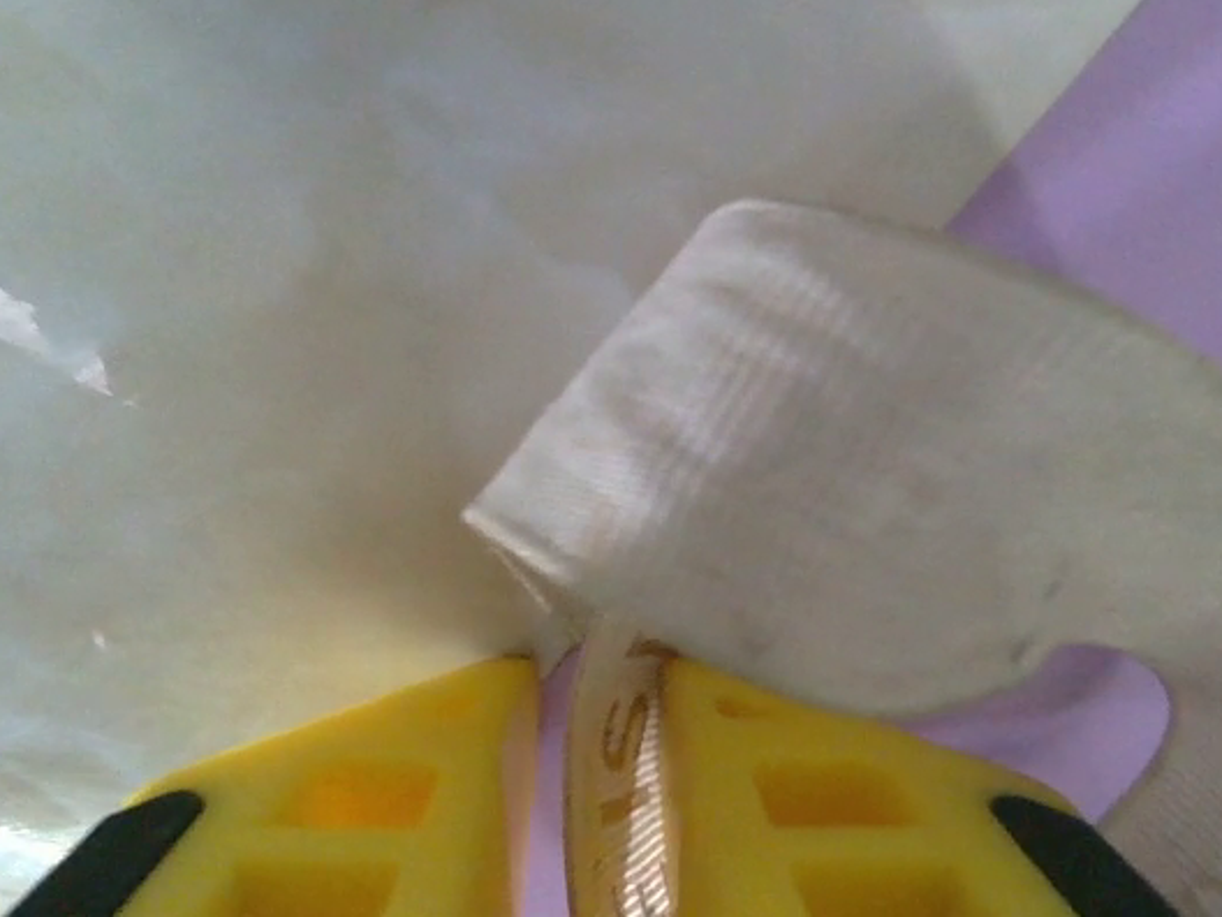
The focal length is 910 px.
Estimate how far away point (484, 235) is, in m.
0.061
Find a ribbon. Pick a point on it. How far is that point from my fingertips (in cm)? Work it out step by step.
Where the fingertips would meet: at (596, 701), depth: about 9.4 cm
Ribbon: at (882, 478), depth: about 7.0 cm
Forward = object depth - fingertip depth = 7.0 - 9.4 = -2.4 cm
Right of the fingertips: about 2.2 cm
Down from the fingertips: about -2.6 cm
Straight-line distance = sqrt(forward^2 + right^2 + down^2) = sqrt((-2.4)^2 + 2.2^2 + (-2.6)^2) = 4.2 cm
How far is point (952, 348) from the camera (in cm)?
6.6
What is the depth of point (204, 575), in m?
0.073
